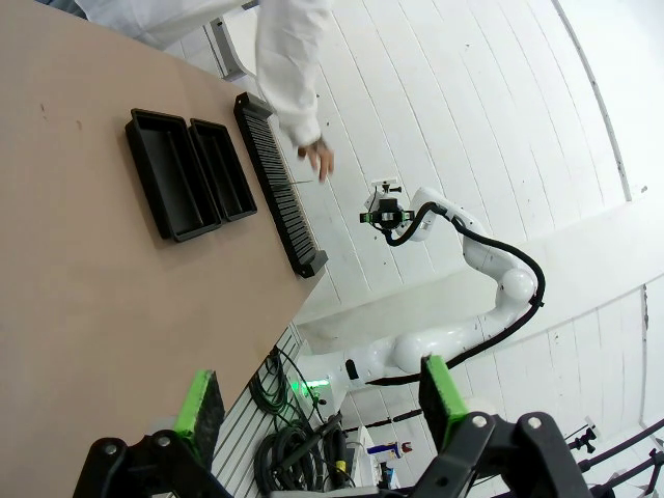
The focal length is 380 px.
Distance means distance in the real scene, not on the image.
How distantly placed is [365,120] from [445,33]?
70.3cm

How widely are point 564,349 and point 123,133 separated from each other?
248.4 centimetres

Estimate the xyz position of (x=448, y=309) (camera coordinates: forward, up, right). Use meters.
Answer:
(2.014, -0.314, 0.659)

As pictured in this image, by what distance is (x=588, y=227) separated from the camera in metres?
1.82

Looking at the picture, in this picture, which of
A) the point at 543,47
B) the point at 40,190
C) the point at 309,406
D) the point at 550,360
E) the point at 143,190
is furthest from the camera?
the point at 550,360

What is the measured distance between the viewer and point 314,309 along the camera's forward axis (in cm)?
223.5

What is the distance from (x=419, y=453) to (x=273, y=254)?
2.10m

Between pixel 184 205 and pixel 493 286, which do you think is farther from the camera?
pixel 493 286

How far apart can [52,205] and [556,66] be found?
234.6 cm

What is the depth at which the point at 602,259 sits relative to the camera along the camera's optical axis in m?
1.80

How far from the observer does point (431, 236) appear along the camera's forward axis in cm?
201.5

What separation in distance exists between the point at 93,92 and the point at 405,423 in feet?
7.63

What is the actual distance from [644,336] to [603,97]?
62.63 inches

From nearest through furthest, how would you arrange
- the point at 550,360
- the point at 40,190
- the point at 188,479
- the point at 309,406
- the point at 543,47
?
1. the point at 188,479
2. the point at 40,190
3. the point at 309,406
4. the point at 543,47
5. the point at 550,360

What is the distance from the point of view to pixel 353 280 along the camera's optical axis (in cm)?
213.7

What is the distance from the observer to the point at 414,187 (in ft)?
6.60

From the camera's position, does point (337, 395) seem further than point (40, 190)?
Yes

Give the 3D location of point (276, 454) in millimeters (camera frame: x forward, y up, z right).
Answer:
(736, -441, -119)

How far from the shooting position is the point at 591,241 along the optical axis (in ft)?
5.96

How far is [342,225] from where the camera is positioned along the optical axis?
2.10 meters

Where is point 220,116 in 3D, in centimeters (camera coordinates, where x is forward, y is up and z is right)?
(75.2, 29.5, -23.8)

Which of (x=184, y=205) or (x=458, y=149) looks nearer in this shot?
(x=184, y=205)

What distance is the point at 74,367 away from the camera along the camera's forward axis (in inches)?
10.41
